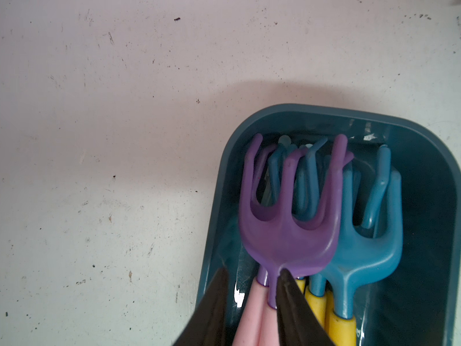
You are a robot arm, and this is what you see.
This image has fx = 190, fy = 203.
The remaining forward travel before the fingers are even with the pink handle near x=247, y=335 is 16 mm.
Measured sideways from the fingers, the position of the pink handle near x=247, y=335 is 3 mm left.
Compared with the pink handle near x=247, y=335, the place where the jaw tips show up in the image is higher.
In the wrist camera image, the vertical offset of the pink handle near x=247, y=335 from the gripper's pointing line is 84 mm down.
